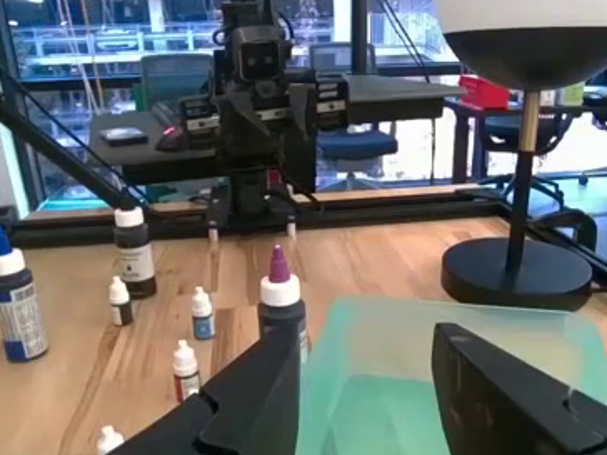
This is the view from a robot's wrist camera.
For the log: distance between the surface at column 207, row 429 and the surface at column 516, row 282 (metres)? Around 0.511 metres, point to point.
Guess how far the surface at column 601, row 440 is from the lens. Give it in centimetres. I'd say 5.9 centimetres.
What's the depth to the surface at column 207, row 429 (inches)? I'd estimate 2.5 inches.
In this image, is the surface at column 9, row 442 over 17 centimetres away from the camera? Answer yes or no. Yes
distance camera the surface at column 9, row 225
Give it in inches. Roughly 30.0 inches.
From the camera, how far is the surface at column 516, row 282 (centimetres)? Somewhere near 52.4 centimetres.
